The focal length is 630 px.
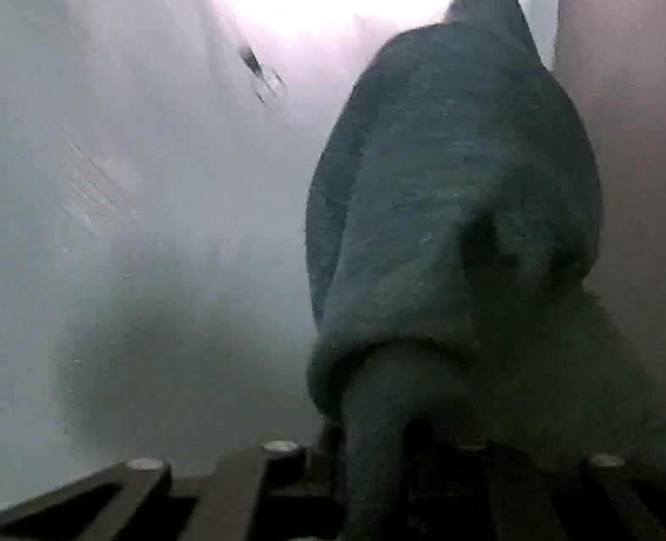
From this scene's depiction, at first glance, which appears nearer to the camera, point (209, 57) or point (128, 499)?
point (128, 499)

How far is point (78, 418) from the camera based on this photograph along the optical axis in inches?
27.68

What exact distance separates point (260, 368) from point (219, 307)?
0.274 feet

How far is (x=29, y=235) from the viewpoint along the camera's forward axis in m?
0.607

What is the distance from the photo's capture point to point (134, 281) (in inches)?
24.92

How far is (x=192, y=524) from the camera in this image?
0.240 ft

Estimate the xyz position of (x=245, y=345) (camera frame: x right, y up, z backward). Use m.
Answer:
(-0.094, -0.080, -0.663)

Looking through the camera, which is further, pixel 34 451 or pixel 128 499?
pixel 34 451

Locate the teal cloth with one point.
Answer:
(451, 186)

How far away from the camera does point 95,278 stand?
62.9 centimetres

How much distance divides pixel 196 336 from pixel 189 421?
117mm

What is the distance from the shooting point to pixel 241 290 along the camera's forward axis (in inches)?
25.06

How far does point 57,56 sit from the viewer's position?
53.5cm

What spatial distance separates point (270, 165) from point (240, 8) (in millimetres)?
150

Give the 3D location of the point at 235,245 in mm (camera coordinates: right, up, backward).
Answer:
(-96, 25, -617)

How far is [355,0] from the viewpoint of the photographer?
1.727 ft

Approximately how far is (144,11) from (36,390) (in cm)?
44.7

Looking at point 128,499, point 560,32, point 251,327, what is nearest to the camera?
point 128,499
